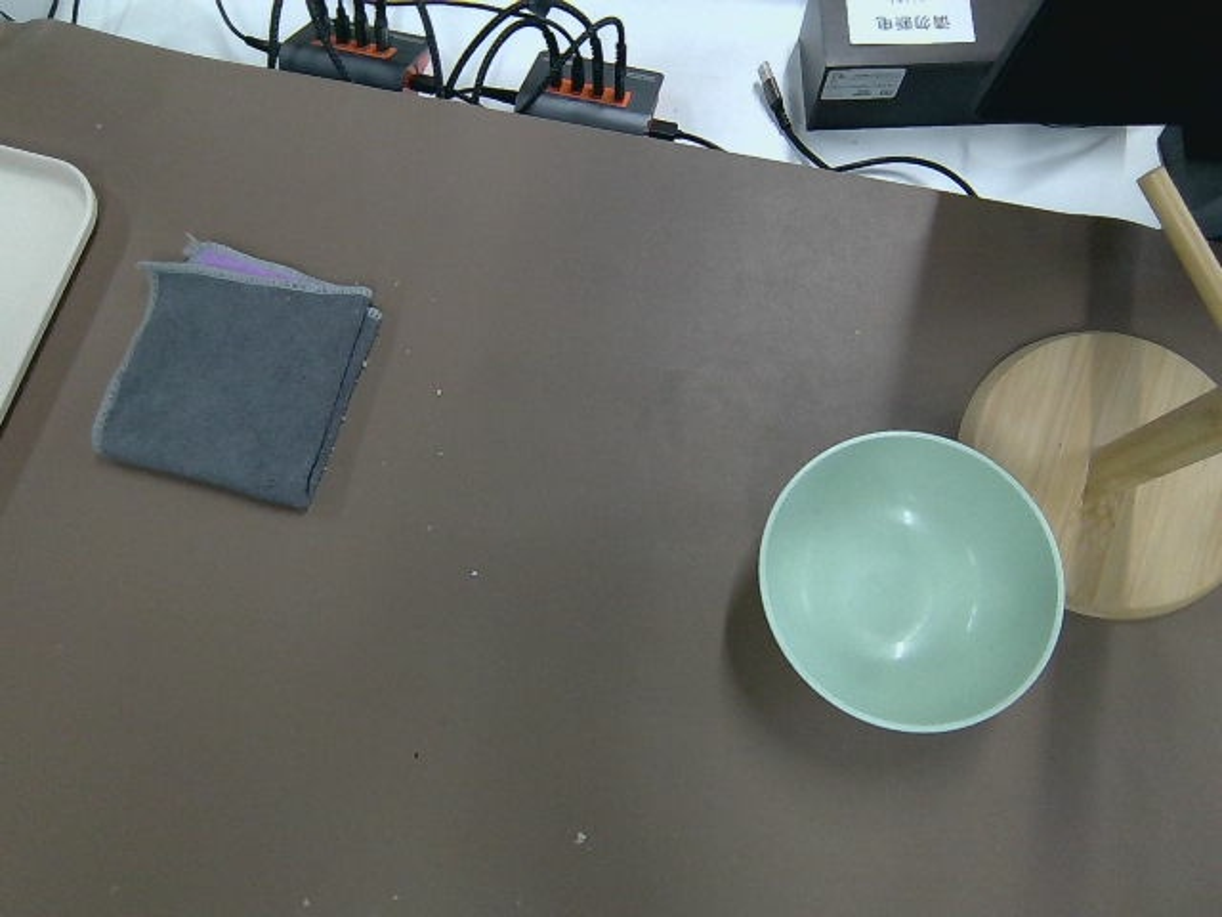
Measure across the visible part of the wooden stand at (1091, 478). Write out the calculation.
True size ≈ 14.7 cm
Edges: (1091, 333), (1091, 614)
Size in pixels = 614 - 333 = 281 px
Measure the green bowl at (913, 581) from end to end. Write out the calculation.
True size ≈ 13.3 cm
Edges: (760, 581), (1062, 581)
Size in pixels = 1062 - 760 = 302 px
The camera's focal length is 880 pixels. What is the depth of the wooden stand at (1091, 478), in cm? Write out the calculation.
Depth = focal length * true size / size in pixels = 880 * 14.7 / 281 = 46.0 cm
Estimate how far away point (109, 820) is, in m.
0.43
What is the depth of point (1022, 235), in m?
0.49
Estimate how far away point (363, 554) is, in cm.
46.0
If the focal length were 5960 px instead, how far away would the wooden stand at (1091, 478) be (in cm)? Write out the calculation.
Depth = focal length * true size / size in pixels = 5960 * 14.7 / 281 = 311.8 cm
